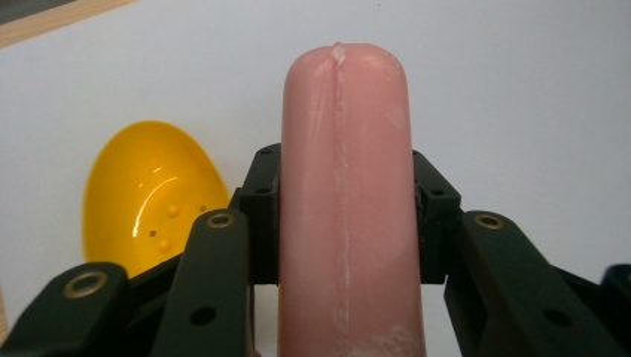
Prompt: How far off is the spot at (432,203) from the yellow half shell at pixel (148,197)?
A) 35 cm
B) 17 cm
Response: B

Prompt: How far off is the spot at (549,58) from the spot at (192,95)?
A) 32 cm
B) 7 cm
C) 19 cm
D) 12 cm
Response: A

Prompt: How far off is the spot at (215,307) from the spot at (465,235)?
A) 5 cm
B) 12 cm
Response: A

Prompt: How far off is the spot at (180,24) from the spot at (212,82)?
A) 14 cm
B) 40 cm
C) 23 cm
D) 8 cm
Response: D

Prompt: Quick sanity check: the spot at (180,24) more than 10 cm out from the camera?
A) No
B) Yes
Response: B

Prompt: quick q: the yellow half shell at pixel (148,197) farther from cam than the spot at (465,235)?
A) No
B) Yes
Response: B

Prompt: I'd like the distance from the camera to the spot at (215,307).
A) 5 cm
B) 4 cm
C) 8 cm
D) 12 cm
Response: A

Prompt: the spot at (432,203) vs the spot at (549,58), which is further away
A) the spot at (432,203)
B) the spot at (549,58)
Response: B

